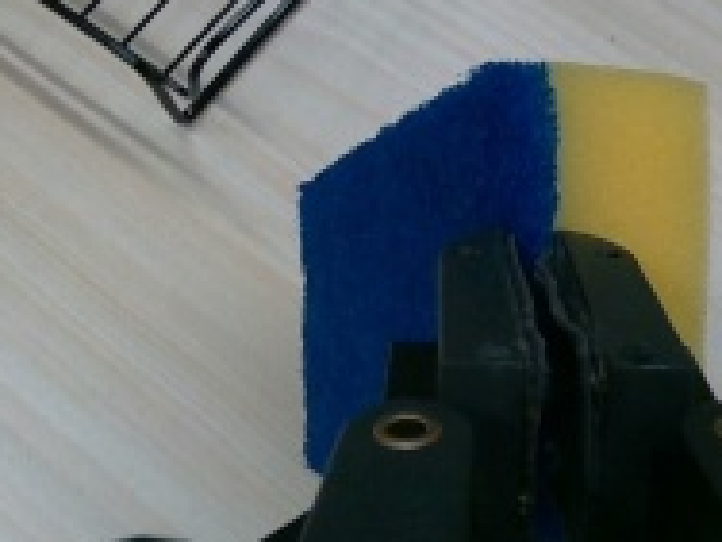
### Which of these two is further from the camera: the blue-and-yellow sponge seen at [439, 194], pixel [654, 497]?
The blue-and-yellow sponge seen at [439, 194], by depth.

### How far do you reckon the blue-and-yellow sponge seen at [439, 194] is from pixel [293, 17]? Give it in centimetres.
I'd say 19.1cm.

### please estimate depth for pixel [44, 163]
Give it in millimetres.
I'd say 300mm.

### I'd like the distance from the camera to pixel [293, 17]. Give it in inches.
Somewhere near 12.1in.

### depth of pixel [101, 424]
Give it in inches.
10.8in, roughly.

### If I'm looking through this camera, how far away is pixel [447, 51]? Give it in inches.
The depth is 11.7in.

